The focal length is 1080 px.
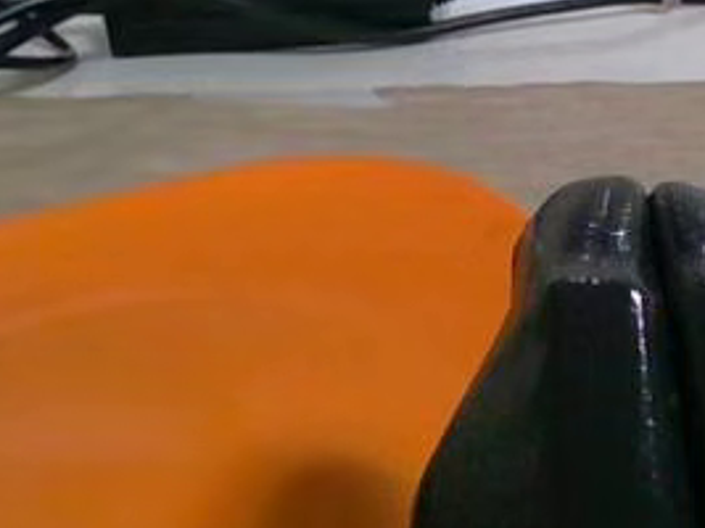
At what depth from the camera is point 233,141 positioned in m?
0.361

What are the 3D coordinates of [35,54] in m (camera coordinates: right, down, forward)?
(-0.123, -0.084, 0.445)

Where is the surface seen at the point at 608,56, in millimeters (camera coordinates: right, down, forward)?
(103, -83, 419)

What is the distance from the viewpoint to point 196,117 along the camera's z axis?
1.266 ft

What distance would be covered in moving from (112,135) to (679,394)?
1.072ft

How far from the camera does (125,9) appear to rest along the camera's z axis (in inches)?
17.69

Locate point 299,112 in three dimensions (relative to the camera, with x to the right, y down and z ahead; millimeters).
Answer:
(-18, -53, 381)

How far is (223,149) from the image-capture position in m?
0.354

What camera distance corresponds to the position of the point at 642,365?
0.067 meters

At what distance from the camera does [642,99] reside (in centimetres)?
36.9

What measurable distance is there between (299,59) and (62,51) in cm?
9.6

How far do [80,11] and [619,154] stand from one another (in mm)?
217

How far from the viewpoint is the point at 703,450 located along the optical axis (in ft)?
0.207

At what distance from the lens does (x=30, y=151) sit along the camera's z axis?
0.365 metres

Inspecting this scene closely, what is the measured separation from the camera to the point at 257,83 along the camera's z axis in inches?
16.37
